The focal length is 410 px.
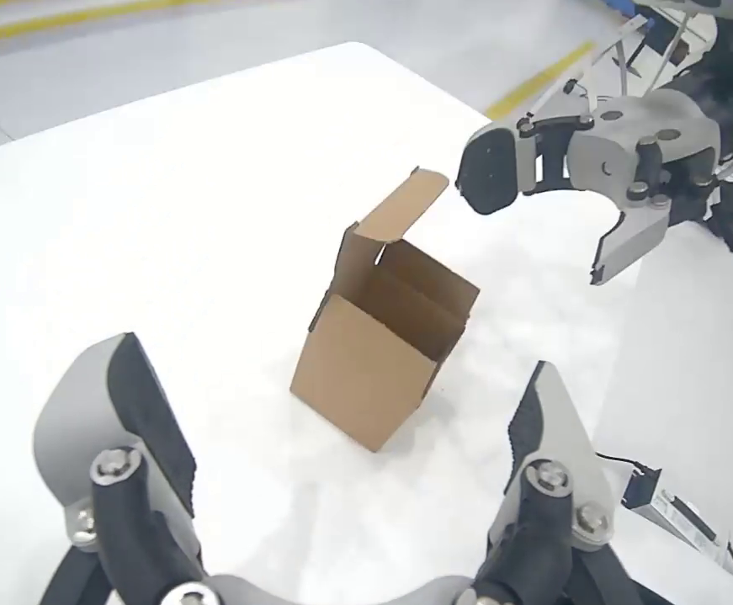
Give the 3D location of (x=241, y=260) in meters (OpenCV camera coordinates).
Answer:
(-0.112, -0.038, 0.360)

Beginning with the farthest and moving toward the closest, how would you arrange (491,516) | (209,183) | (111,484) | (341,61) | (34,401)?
(341,61)
(209,183)
(491,516)
(34,401)
(111,484)

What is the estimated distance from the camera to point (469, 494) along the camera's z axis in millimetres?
291

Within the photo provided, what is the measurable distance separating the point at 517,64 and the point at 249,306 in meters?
3.280

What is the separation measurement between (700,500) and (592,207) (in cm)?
112.6

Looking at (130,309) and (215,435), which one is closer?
(215,435)

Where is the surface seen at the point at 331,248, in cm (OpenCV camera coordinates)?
(-3.4, -5.3, 40.6)

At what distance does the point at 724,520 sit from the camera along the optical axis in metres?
1.127

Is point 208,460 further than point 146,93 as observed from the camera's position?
No

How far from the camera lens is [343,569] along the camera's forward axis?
233mm

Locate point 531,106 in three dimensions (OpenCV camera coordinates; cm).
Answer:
(98.0, -116.8, 257.0)

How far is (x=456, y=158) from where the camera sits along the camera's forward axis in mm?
600

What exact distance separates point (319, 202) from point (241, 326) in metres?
0.186

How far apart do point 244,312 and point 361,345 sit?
0.441 feet

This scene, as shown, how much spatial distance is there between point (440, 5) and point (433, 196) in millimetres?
3779

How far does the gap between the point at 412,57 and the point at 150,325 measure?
262.4 centimetres

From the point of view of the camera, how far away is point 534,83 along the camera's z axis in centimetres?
283.8

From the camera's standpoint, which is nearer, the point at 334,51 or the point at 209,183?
the point at 209,183

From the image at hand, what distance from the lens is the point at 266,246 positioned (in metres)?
0.381

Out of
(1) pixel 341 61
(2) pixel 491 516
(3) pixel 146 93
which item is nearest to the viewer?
(2) pixel 491 516

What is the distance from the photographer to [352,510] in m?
0.257

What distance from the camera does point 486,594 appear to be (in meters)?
0.056

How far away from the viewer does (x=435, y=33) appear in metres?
2.823
